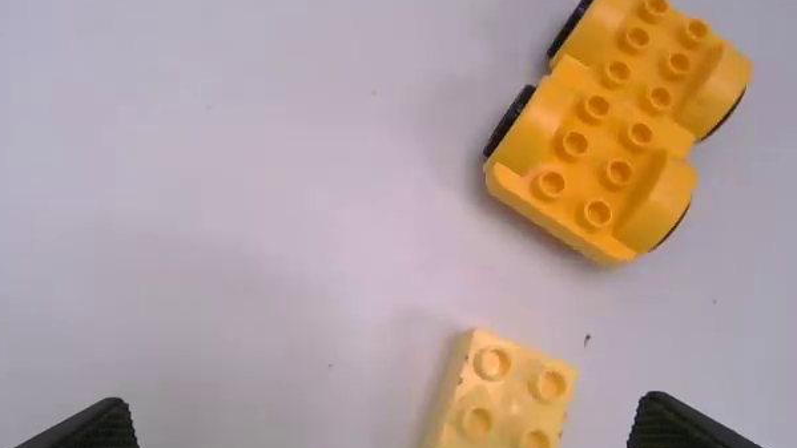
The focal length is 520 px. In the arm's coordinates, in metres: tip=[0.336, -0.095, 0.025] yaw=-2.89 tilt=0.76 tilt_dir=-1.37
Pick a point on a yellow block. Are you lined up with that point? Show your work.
Yellow block: at (491, 443)
Going straight down, the gripper lands at: (373, 415)
Gap right in the image ≈ 0.030 m
Gap up in the image ≈ -0.007 m
Image right, in the arm's axes = (cos(yaw), sin(yaw)) = (cos(-2.89), sin(-2.89)) = (-0.969, -0.249)
Image up, in the arm's axes = (-sin(yaw), cos(yaw)) = (0.249, -0.969)
Move = gap right × image right + gap up × image up = 0.030 × (-0.969, -0.249) + (-0.007) × (0.249, -0.969) = (-0.031, -0.001) m
New position = tip + move = (0.336, -0.095) + (-0.031, -0.001) = (0.305, -0.096) m
Length of the move = √((-0.031)² + (-0.001)²) = 0.031 m
Lined up (within 0.02 m)? 0.031 ≥ 0.02, so no
